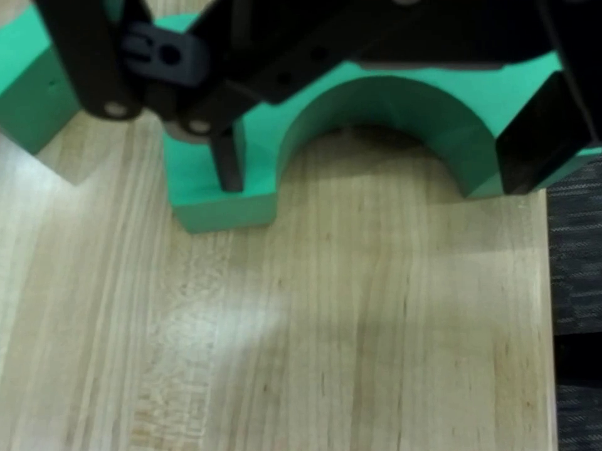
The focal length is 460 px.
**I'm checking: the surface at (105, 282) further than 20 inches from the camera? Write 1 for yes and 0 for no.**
0

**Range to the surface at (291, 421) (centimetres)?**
About 16.8 centimetres.

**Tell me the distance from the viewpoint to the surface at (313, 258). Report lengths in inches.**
About 7.3 inches.

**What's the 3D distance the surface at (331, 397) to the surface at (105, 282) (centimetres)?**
About 9.9 centimetres.

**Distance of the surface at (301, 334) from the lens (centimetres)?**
About 17.6 centimetres.

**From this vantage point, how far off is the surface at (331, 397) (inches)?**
About 6.7 inches.

